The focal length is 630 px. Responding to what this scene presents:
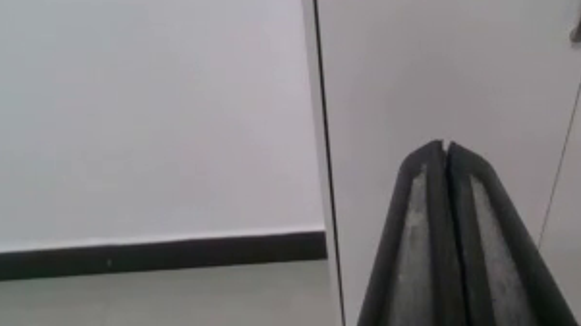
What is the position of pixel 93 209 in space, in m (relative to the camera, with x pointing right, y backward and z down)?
(-0.325, -1.130, 0.080)

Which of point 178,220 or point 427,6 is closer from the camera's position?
point 427,6

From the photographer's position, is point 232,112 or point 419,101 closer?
point 419,101

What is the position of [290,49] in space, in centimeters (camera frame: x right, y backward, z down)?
(0.3, -89.8, -15.7)

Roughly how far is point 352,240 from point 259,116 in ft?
1.07

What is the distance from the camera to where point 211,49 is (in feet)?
3.00

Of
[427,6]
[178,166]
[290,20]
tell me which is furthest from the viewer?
[178,166]

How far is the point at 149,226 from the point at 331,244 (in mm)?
518

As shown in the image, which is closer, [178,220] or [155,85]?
[155,85]

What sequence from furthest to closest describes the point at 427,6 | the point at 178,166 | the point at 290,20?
the point at 178,166
the point at 290,20
the point at 427,6

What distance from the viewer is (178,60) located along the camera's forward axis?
0.93 meters

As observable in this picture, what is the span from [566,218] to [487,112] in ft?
0.72

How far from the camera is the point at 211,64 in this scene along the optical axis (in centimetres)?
93.0

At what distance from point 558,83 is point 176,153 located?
0.63 metres

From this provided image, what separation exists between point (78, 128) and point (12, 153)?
0.388 ft

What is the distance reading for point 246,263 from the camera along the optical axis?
120.6cm

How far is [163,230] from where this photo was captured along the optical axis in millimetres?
1160

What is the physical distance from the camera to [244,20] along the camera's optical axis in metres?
0.88

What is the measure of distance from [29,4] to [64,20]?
4.3 cm

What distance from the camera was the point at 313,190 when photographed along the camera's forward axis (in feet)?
3.57

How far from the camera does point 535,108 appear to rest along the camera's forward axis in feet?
2.00

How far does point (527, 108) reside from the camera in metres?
0.61

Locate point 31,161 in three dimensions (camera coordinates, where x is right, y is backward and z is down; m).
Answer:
(-0.394, -1.058, -0.001)
